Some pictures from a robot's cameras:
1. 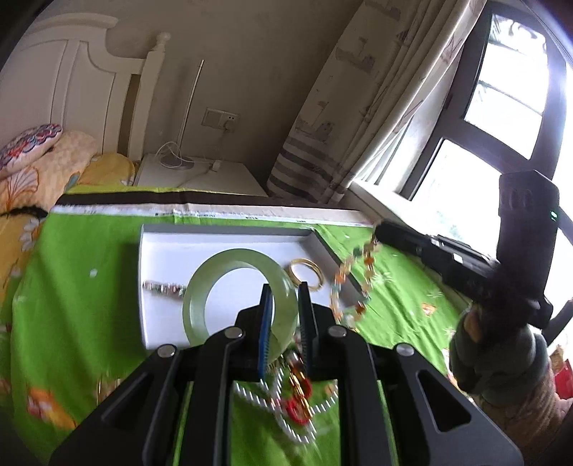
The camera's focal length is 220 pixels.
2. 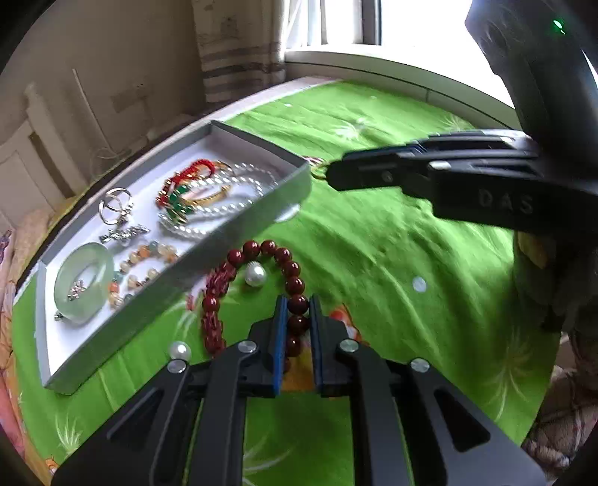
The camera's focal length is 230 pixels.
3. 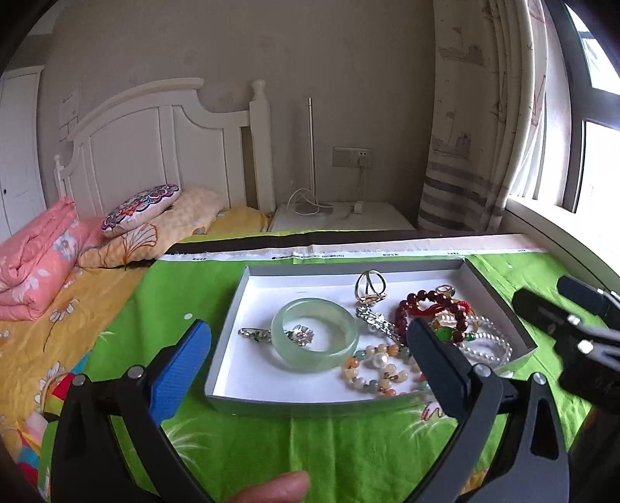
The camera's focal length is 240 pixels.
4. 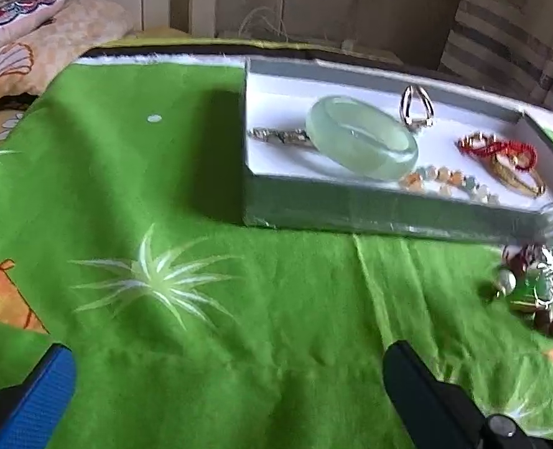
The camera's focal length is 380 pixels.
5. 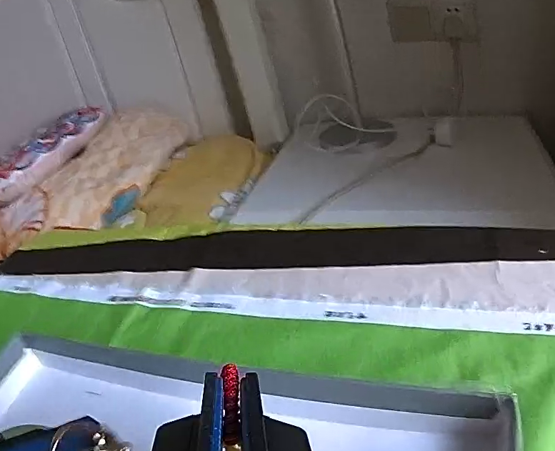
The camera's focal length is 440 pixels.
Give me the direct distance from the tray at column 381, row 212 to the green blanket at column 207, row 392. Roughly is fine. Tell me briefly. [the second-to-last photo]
~12 centimetres
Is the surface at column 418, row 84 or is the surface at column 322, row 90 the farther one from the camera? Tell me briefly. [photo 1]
The surface at column 322, row 90, by depth.
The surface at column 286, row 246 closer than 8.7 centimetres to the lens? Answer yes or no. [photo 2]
no
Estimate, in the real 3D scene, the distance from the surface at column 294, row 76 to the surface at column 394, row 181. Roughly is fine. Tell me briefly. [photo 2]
roughly 60 centimetres
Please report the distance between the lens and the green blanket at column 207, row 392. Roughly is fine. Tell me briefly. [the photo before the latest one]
Close to 13 centimetres.
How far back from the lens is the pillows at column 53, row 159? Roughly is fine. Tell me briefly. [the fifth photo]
Depth: 83 centimetres.
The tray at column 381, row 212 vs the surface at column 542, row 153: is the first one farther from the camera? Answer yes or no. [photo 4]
no
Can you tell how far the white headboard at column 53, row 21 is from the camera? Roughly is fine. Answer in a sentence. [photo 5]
That's 96 centimetres.
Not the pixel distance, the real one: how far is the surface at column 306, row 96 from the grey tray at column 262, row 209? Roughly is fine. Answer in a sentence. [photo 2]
My estimate is 31 centimetres.
